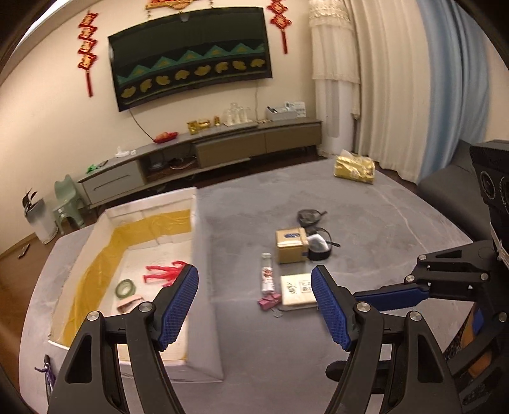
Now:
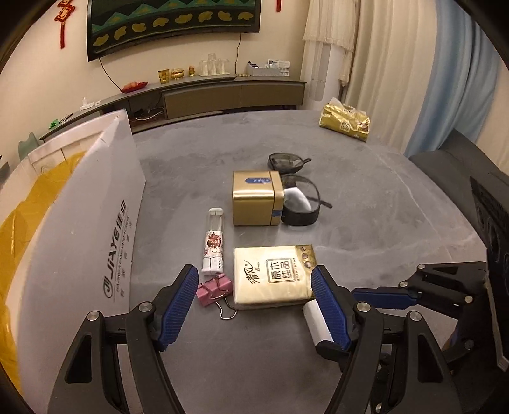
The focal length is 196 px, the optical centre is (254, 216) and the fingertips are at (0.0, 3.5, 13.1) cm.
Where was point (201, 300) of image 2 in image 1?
[263, 306]
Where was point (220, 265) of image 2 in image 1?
[273, 286]
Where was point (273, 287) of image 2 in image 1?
[304, 295]
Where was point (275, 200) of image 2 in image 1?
[303, 246]
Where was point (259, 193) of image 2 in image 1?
[293, 243]
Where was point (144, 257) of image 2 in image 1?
[222, 286]
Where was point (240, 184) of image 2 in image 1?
[281, 239]
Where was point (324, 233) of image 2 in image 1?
[336, 263]
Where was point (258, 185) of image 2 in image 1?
[292, 238]
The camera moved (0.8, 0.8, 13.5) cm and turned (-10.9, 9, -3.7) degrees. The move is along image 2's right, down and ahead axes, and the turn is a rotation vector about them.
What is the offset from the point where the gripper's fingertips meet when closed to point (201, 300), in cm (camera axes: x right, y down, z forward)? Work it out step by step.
Same point in image 1: (263, 306)
Lens distortion: too large to triangulate
Depth ≈ 15.1 cm
Right of the camera ≈ -4.4 cm
Down from the camera ≈ 7.1 cm
Offset = (right, down, depth) − fingertips = (-4.4, 7.1, 15.1) − (0.0, 3.5, 13.1) = (-4.4, 3.6, 2.0) cm
If I closed now, would that point be between the fingertips? no
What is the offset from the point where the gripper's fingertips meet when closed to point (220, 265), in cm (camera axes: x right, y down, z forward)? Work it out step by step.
Same point in image 1: (273, 286)
Lens distortion: too large to triangulate
Depth ≈ 17.7 cm
Right of the camera ≈ -3.2 cm
Down from the camera ≈ 4.6 cm
Offset = (right, down, depth) − fingertips = (-3.2, 4.6, 17.7) − (0.0, 3.5, 13.1) = (-3.2, 1.1, 4.6) cm
If I closed now, would that point be between the fingertips? no
